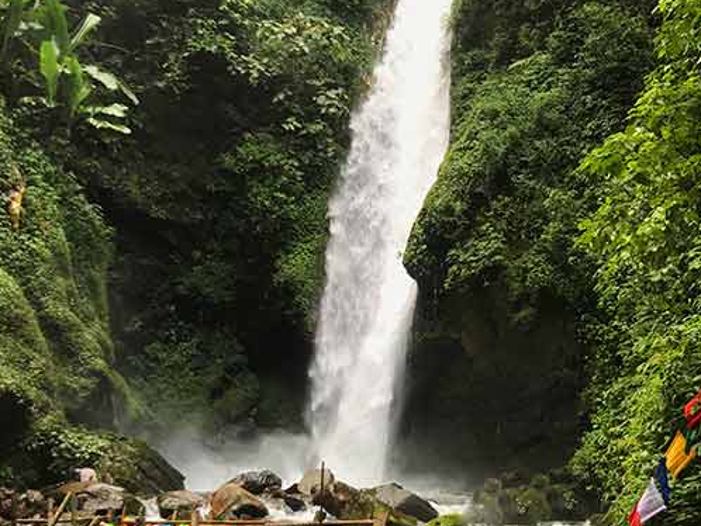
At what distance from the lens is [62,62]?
1603 cm

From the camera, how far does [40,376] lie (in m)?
12.3

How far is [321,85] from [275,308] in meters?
6.41

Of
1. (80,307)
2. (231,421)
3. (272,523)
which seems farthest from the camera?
(231,421)

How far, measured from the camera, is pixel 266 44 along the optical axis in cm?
2018

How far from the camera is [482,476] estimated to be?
14288 mm

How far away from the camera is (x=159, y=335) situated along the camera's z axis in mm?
18482

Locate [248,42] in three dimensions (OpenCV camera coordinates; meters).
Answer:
(-2.69, -5.82, 20.14)

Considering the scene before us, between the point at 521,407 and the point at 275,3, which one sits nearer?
the point at 521,407

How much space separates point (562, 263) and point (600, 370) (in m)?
1.95

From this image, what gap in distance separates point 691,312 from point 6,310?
1056 cm

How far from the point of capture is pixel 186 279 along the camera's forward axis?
18726mm

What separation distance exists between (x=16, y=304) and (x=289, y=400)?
26.0ft

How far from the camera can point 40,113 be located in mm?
16829

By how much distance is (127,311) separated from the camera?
60.0 ft

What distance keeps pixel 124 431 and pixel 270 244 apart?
607 centimetres

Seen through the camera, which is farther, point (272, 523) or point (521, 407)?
point (521, 407)

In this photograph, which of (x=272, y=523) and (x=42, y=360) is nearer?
(x=272, y=523)

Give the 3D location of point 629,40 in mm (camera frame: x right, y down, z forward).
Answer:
(5298, -4200, 13847)

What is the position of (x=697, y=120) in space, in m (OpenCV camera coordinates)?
(2.90, -1.19, 6.01)

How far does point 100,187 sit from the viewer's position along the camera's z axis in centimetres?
1777

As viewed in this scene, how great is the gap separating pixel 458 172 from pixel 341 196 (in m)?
5.90

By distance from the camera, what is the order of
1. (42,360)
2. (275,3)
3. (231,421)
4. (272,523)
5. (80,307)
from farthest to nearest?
(275,3), (231,421), (80,307), (42,360), (272,523)
